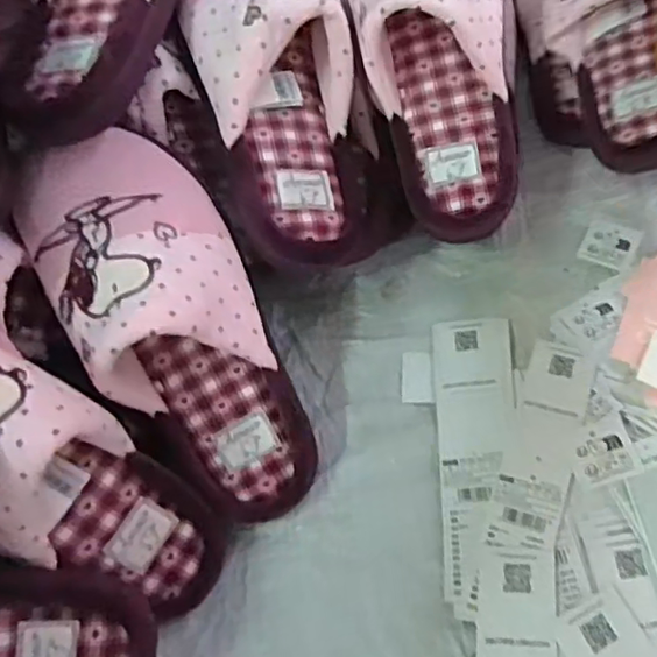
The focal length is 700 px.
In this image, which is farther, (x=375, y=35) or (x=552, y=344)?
(x=552, y=344)

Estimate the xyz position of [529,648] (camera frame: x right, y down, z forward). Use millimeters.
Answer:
(110, 175, 358)

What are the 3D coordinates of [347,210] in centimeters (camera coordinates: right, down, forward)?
(1.6, -7.3, 44.5)

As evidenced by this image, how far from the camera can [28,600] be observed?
35.5cm

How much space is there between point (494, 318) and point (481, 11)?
7.66 inches

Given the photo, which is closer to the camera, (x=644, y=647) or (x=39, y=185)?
(x=644, y=647)

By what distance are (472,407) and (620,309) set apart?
0.13 meters

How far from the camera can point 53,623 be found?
0.36 meters

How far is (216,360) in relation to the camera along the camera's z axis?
0.42 meters

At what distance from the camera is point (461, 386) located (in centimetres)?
45.4

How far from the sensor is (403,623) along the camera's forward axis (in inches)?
15.10

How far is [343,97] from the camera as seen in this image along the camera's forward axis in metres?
0.44

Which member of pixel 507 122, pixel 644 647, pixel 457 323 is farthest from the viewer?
pixel 457 323

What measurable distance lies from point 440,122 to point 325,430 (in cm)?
21.1

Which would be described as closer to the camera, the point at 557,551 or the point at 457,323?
the point at 557,551

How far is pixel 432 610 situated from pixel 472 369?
15.7 centimetres

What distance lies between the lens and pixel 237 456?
42.4 centimetres

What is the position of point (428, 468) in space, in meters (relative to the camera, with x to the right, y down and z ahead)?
(0.065, 0.089, 0.432)

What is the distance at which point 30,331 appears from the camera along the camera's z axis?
45.2cm

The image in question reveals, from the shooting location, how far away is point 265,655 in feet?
1.28

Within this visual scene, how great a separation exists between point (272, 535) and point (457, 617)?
122mm

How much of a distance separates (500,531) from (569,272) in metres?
0.20

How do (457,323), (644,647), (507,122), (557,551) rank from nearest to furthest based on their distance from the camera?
(644,647)
(557,551)
(507,122)
(457,323)
